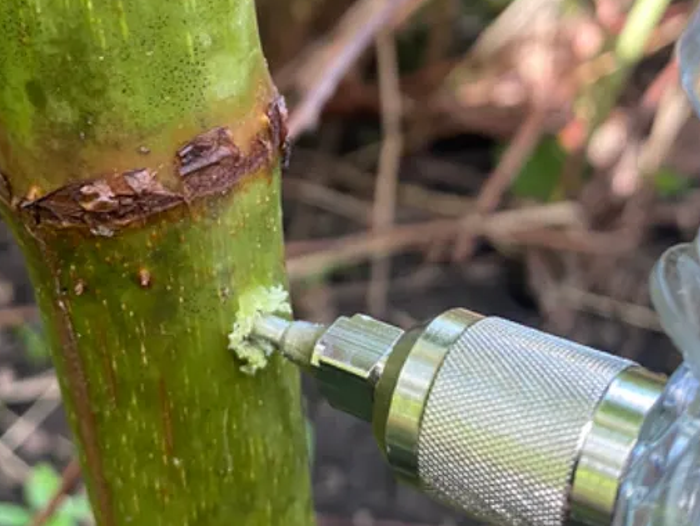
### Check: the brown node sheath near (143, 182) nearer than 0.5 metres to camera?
Yes.

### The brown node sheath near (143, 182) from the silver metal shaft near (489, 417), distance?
Around 5.3 centimetres.

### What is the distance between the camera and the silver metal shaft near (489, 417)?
Around 19.5 centimetres.

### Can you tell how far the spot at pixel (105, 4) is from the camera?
Around 17.9 centimetres.

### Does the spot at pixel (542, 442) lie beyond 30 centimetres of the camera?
No.

